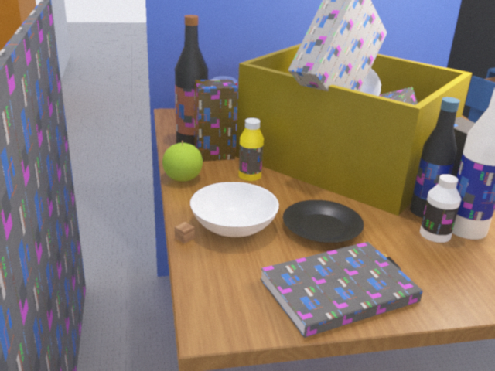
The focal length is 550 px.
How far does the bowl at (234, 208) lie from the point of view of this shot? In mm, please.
Around 1047 millimetres.
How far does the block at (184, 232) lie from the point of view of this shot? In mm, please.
Around 938 millimetres.
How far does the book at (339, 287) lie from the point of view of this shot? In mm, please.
Around 827 millimetres.
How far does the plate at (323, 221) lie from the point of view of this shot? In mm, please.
Around 1027 millimetres.
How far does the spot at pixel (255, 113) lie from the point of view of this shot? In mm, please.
Around 1186 millimetres.
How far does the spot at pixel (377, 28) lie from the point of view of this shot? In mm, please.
Around 1138 millimetres.
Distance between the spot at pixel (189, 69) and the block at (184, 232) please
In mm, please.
I get 424 millimetres.
